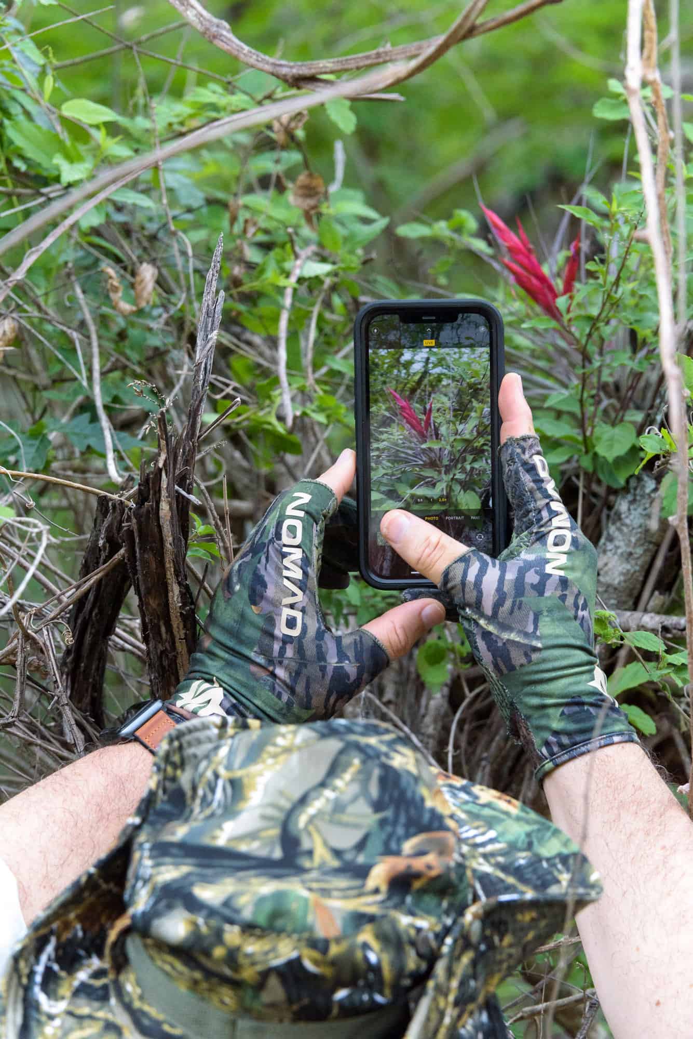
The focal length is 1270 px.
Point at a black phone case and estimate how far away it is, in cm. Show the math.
Position in the image: (366, 422)
Edge pixels: (412, 586), (433, 299)
Apparent span = √((433 - 412)² + (586 - 299)²) = 288 px
Actual span ≈ 16.7 cm
Distance = focal length · actual span / apparent span = 1270 · 16.7 / 288 = 73.6 cm
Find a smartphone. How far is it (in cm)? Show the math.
Position in the image: (429, 426)
Edge pixels: (422, 584), (433, 299)
Apparent span = √((433 - 422)² + (584 - 299)²) = 285 px
Actual span ≈ 16.8 cm
Distance = focal length · actual span / apparent span = 1270 · 16.8 / 285 = 74.9 cm
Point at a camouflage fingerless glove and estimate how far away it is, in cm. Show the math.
Position in the image: (540, 619)
Edge pixels: (505, 441), (561, 762)
Apparent span = √((561 - 505)² + (762 - 441)²) = 326 px
Actual span ≈ 17.3 cm
Distance = focal length · actual span / apparent span = 1270 · 17.3 / 326 = 67.4 cm
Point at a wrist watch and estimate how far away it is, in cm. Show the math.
Position in the image: (145, 724)
Edge pixels: (99, 740), (190, 710)
Apparent span = √((190 - 99)² + (740 - 710)²) = 96 px
Actual span ≈ 5.0 cm
Distance = focal length · actual span / apparent span = 1270 · 5.0 / 96 = 66.1 cm
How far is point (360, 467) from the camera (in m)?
0.738
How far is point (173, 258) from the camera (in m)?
1.044
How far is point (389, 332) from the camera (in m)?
0.750
